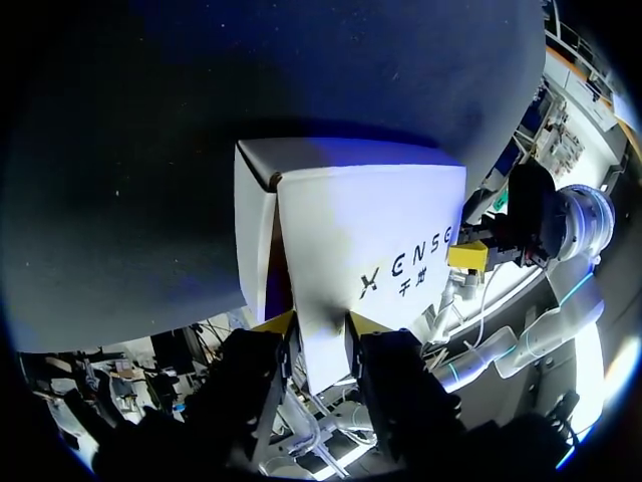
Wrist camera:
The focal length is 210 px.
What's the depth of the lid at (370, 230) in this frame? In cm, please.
The depth is 9.3 cm.

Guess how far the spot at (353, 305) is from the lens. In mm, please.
The camera is 105 mm from the spot at (353, 305).

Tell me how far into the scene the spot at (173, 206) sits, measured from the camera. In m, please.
About 0.088 m from the camera.

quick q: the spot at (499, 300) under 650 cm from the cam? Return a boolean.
True

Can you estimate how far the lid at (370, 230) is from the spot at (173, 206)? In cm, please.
Best guess: 9.8 cm.

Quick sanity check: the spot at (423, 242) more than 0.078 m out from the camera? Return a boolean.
True

